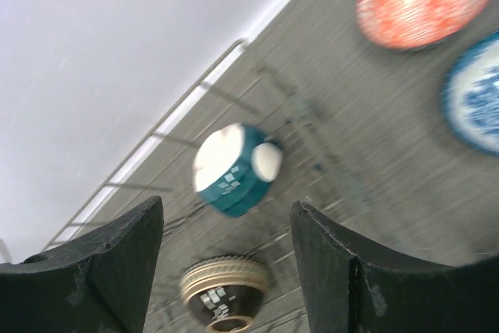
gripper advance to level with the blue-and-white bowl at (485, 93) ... 160 mm
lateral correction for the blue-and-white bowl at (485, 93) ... right: 251 mm
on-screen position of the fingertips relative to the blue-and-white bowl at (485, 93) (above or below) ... below
